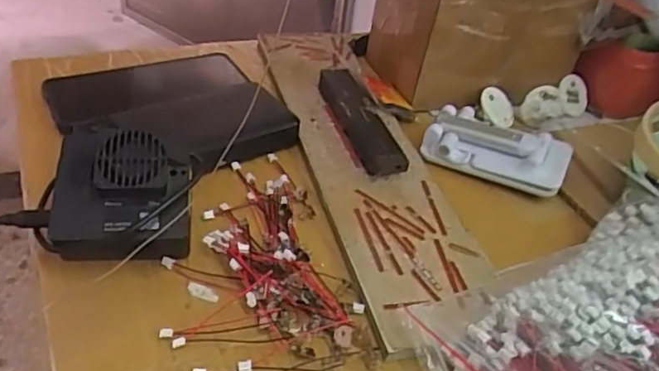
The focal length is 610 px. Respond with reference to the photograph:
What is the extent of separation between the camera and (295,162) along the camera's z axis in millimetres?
466

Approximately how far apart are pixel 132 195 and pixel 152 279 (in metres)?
0.05

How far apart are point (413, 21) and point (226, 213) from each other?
0.24 meters

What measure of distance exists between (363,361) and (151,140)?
17.8 cm

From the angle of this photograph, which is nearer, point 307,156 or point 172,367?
point 172,367

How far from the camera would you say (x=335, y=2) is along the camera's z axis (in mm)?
2690

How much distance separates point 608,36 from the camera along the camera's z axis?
552 mm

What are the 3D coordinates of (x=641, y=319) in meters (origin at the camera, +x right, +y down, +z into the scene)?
(0.161, 0.069, 0.318)

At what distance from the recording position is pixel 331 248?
1.307 ft

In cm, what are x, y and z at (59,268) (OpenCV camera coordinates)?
(-16.3, 5.0, 36.4)

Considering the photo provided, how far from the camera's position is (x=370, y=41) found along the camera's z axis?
623 millimetres

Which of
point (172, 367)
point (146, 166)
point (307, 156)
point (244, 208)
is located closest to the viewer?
point (172, 367)

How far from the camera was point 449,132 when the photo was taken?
19.23 inches

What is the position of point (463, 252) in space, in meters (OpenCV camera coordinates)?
(0.087, 0.044, 0.400)

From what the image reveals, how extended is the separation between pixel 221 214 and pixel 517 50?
309 millimetres

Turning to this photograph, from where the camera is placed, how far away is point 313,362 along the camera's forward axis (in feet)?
1.07

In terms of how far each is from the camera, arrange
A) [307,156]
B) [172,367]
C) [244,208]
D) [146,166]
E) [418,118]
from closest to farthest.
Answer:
[172,367]
[146,166]
[244,208]
[307,156]
[418,118]

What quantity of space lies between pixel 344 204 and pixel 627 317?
7.34 inches

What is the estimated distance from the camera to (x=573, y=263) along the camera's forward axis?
1.172 ft

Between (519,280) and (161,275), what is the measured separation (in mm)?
215

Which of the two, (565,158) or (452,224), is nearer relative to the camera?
(452,224)

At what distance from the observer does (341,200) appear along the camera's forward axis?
427 millimetres

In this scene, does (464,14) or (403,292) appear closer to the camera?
(403,292)
